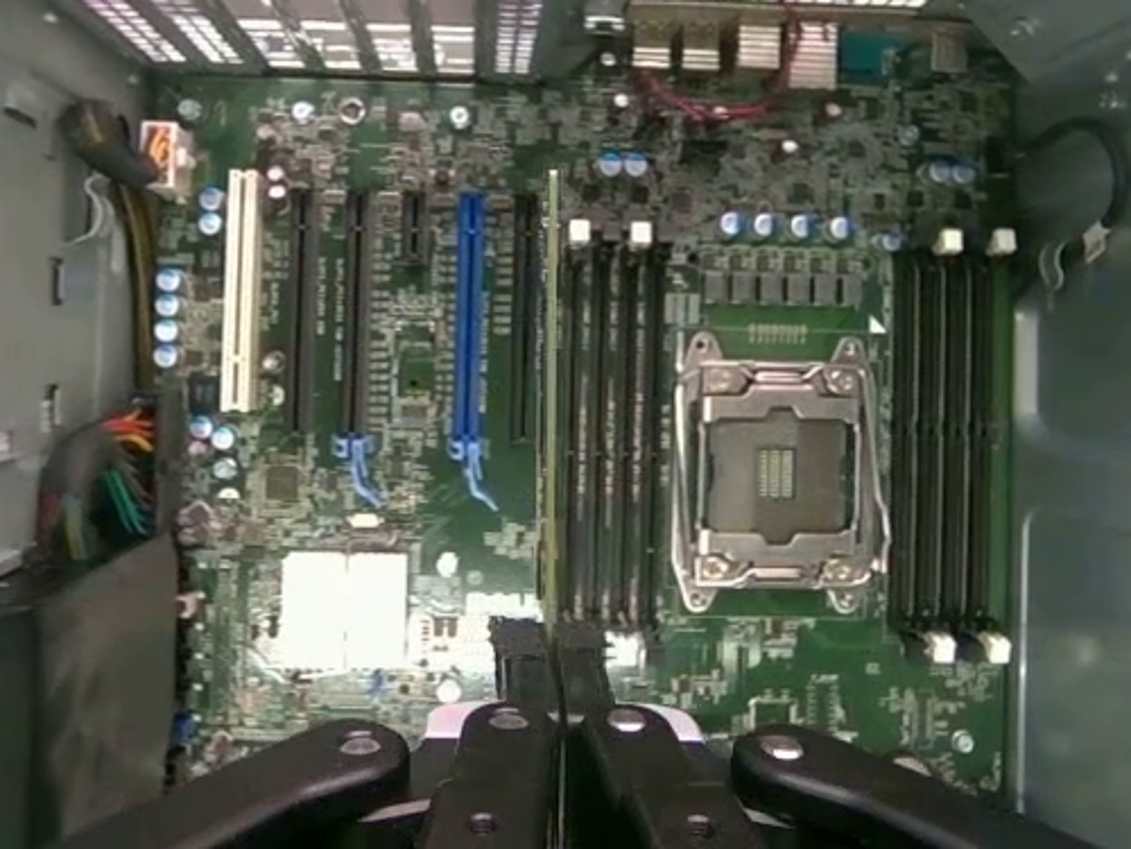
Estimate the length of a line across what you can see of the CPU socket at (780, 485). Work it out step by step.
True size ≈ 8.3 cm
Edges: (780, 363), (780, 587)
Apparent size = 587 − 363 = 224 px
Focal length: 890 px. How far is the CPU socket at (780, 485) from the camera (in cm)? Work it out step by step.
Depth = focal length × true size / apparent size = 890 × 8.3 / 224 = 33.0 cm
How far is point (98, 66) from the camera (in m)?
0.29
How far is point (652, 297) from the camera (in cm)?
33.0
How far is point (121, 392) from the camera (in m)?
0.32
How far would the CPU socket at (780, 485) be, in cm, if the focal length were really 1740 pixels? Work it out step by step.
Depth = focal length × true size / apparent size = 1740 × 8.3 / 224 = 64.5 cm
